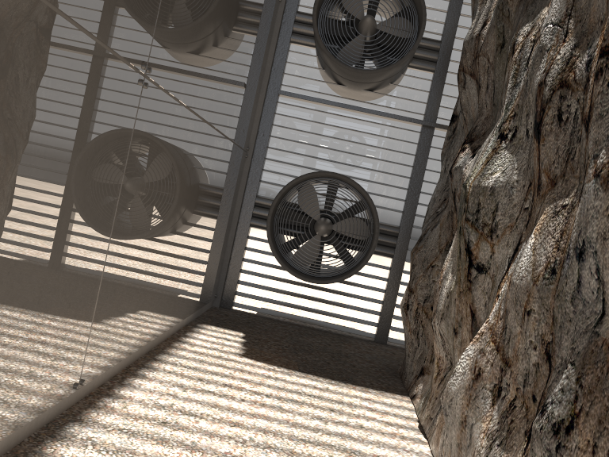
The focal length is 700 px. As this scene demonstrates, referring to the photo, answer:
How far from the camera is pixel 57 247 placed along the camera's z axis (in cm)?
425

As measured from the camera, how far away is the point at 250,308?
37.3 ft

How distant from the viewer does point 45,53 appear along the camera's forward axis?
139 inches

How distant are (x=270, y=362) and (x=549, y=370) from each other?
4.74 m

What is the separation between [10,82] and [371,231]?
7473 millimetres

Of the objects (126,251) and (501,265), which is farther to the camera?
(126,251)

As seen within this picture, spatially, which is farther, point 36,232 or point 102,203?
point 102,203

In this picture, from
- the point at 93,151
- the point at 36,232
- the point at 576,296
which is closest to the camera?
the point at 576,296

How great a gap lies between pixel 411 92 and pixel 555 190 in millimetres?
7237

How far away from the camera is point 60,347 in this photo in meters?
4.68

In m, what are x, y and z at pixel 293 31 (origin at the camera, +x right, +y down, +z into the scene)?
(-0.19, -3.18, 11.35)

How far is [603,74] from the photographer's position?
144 inches

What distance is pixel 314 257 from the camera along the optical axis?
10529 mm

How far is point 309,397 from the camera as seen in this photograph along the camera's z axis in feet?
23.0

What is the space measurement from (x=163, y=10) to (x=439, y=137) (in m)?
6.87

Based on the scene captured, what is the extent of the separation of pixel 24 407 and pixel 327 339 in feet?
21.7

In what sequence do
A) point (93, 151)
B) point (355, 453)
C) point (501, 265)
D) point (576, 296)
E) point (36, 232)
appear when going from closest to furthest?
point (576, 296) → point (36, 232) → point (93, 151) → point (501, 265) → point (355, 453)

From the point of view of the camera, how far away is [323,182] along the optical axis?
1032 centimetres

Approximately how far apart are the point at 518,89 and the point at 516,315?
2178mm

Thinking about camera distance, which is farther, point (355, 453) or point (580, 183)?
point (355, 453)

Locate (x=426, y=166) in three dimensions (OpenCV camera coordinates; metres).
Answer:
(1.94, -0.99, 11.23)

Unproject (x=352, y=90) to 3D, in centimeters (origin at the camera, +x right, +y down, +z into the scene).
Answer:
(78, -223, 1140)

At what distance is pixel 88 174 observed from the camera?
14.7 feet
